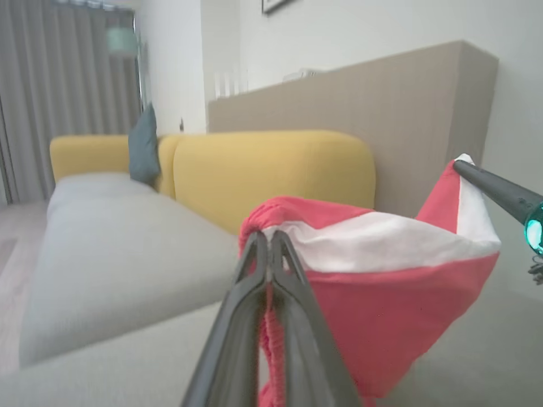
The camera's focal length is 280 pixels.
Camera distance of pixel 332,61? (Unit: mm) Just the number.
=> 1283
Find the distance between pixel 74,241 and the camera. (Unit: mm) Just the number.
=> 779
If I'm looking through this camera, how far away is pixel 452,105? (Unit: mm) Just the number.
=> 680
